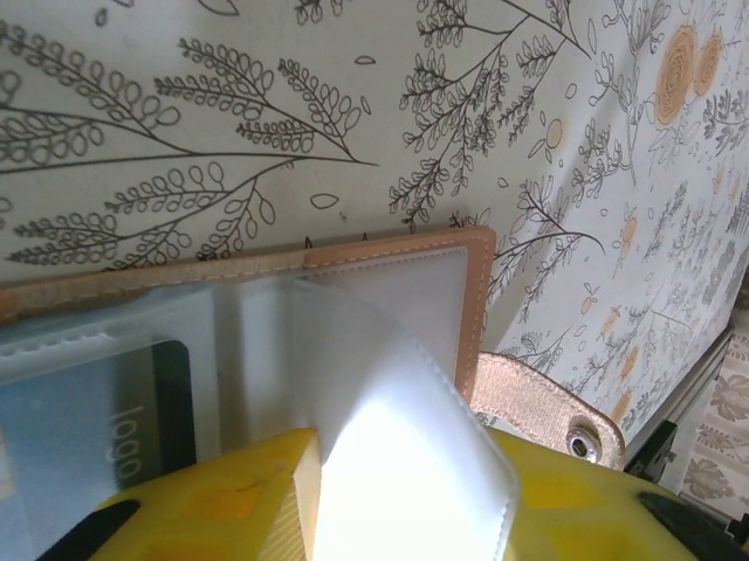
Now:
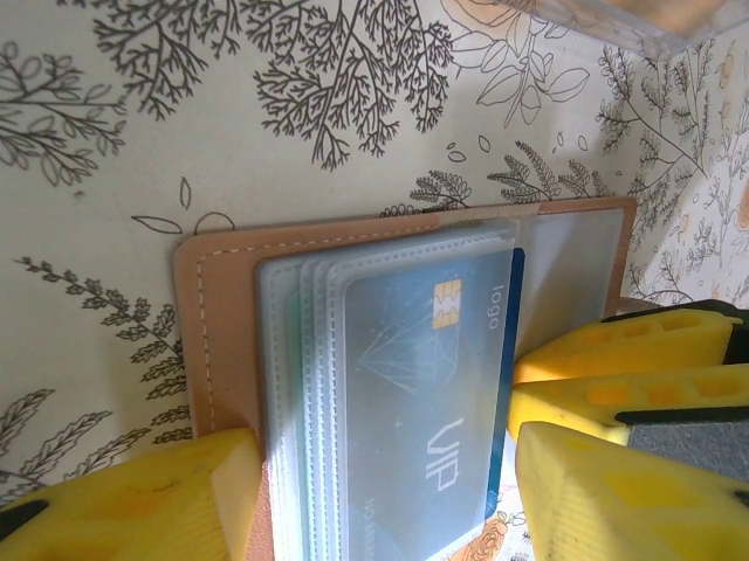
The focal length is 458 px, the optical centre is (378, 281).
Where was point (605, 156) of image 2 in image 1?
[309, 25]
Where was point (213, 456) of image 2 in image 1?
on the gripper
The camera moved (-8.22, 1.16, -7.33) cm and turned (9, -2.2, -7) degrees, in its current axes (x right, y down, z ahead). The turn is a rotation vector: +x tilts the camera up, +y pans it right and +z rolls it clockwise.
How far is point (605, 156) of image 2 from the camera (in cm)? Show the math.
Same point in image 1: (309, 25)
Lens distortion: small
Corrected for the turn = (309, 25) rotated by (-9, 2.2, 7) degrees = (356, 108)
Parallax in x = 356 − 605 = -249 px
Pixels from centre = 356 − 378 = -22 px
Depth = (focal length × move right − pixels from centre × move ahead) / parallax = (458 × (-8.22) − (-22) × (-7.33)) / (-249) = (-3764.76 − 161.26) / (-249) = -3926.02 / (-249) = 15.8 cm
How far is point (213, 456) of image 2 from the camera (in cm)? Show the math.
Same point in image 1: it moves with the camera, so can't triangulate
Depth ≈ 7.8 cm
